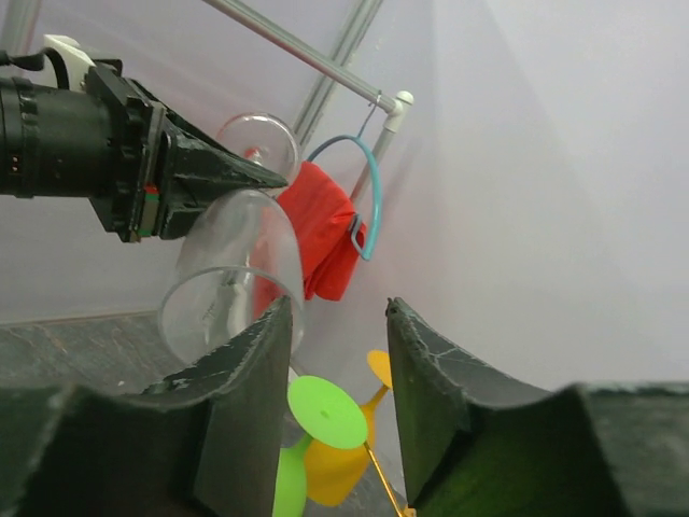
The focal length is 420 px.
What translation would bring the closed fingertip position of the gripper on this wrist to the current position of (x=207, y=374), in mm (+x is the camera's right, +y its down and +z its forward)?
(-24, 5, -69)

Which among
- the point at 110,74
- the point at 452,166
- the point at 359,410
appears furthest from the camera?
the point at 452,166

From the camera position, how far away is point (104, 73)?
0.233 m

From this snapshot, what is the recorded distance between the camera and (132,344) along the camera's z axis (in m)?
0.709

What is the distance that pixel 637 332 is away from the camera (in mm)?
562

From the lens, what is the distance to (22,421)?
0.032m

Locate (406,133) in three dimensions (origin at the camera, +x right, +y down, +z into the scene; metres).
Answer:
(0.114, -0.233, 0.773)

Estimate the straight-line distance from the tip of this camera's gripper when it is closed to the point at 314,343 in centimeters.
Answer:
72.6

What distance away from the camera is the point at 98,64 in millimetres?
245

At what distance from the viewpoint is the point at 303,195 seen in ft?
2.312

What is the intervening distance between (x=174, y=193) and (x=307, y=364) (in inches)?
26.72

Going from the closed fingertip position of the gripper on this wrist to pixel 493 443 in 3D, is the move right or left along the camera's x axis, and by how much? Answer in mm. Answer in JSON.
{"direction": "right", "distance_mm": 20}

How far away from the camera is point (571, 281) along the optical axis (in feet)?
1.991

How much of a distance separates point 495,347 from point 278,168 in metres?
0.496

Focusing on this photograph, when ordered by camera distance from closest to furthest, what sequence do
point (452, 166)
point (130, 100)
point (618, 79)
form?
point (130, 100) → point (618, 79) → point (452, 166)

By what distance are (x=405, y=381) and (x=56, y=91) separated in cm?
22.5

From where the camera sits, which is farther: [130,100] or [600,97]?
[600,97]

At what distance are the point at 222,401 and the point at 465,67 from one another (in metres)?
0.776

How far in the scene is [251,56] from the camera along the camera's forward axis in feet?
2.368

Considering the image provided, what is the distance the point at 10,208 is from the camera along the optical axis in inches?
23.11

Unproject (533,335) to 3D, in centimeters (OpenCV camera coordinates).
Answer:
(28.5, 11.4, 63.1)

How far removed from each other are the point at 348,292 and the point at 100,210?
1.998 ft

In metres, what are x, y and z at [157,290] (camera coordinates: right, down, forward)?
(-0.385, 0.063, 0.865)

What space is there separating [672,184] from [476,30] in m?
0.392

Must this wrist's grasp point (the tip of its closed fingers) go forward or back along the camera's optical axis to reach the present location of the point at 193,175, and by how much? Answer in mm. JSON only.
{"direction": "forward", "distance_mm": 77}

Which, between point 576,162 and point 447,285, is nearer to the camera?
point 576,162

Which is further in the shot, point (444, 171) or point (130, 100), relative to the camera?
point (444, 171)
